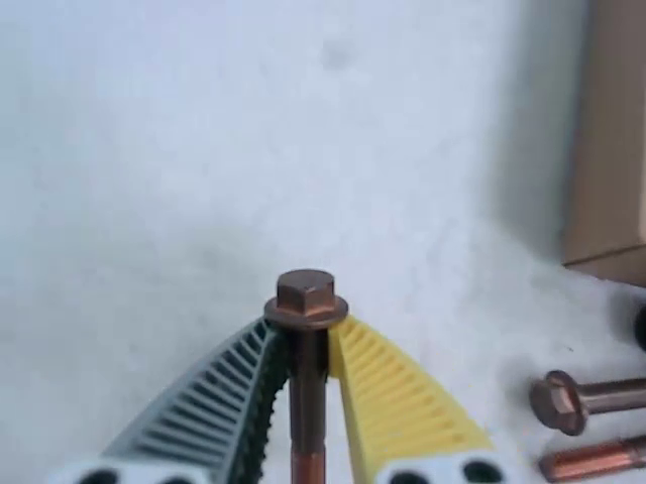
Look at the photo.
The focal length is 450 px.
(1) Any idea how far the box at (612, 140) is from the spot at pixel (40, 163)? Spell it out.
Solution: Twenty-two centimetres
(2) Give me the range from the camera to the box at (612, 140). Spell it out.
Solution: Seventeen centimetres
(3) What's the depth to the copper bolt at (306, 304)? Spell it out.
Solution: Eleven centimetres
(4) How far from the camera would you say the spot at pixel (156, 218) is? Spell it out.
Solution: Eighteen centimetres
